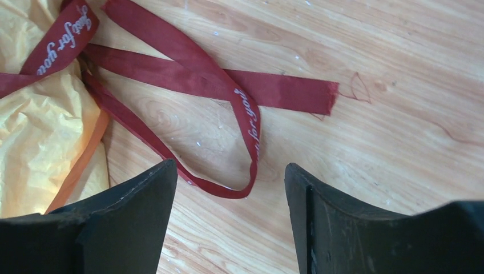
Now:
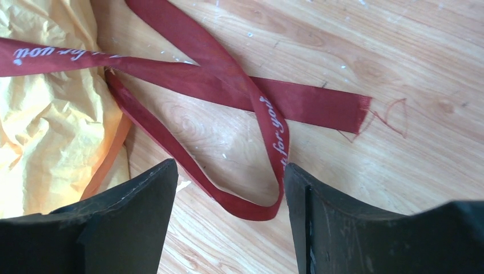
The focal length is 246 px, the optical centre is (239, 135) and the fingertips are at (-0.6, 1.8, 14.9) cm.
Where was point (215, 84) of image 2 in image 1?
[193, 79]
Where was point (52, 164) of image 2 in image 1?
[30, 157]
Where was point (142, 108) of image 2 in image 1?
[120, 104]
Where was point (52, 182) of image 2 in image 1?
[30, 176]
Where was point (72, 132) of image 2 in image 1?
[51, 127]
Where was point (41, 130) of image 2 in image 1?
[19, 124]
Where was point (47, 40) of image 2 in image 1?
[26, 40]
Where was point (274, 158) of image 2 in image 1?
[250, 144]
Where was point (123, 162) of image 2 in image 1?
[101, 158]
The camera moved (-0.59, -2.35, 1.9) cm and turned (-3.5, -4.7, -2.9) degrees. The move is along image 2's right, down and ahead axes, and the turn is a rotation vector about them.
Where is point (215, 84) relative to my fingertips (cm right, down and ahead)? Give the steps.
Same point in image 1: (193, 79)
Lens distortion: small
With the camera's turn undone = (193, 79) rotated by (3.5, 4.7, 2.9) degrees = (216, 62)
Disparity in y = 62 - 84 = -22 px
Pixels from centre = 62 - 135 = -73 px
Depth = (focal length * move down - pixels from centre * move ahead) / disparity = (246 * (-2.35) - (-73) * 1.9) / (-22) = (-578.1 - (-138.7)) / (-22) = -439.4 / (-22) = 20.0 cm
Right of the camera = (x - centre x) * depth / focal length = (215 - 239) * 20.0 / 246 = -2.0 cm
Down from the camera = (y - centre y) * depth / focal length = (84 - 135) * 20.0 / 246 = -4.1 cm
From the fingertips = (right, down, depth) - fingertips = (-2.0, -4.1, 20.0) - (-0.6, 1.8, 14.9) = (-1.4, -5.9, 5.1) cm
If I closed now, would that point be between the fingertips? no
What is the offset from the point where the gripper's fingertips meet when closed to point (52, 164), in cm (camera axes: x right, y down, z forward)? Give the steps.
Same point in image 1: (30, 157)
Lens distortion: small
With the camera's turn undone = (30, 157) rotated by (3.5, 4.7, 2.9) degrees = (63, 132)
Disparity in y = 132 - 164 = -32 px
Pixels from centre = 132 - 135 = -3 px
Depth = (focal length * move down - pixels from centre * move ahead) / disparity = (246 * (-2.35) - (-3) * 1.9) / (-32) = (-578.1 - (-5.7)) / (-32) = -572.4 / (-32) = 17.9 cm
Right of the camera ~ -13.8 cm
Down from the camera ~ 2.1 cm
From the fingertips = (right, down, depth) - fingertips = (-13.8, 2.1, 17.9) - (-0.6, 1.8, 14.9) = (-13.2, 0.3, 3.0) cm
If I closed now, would that point be between the fingertips? no
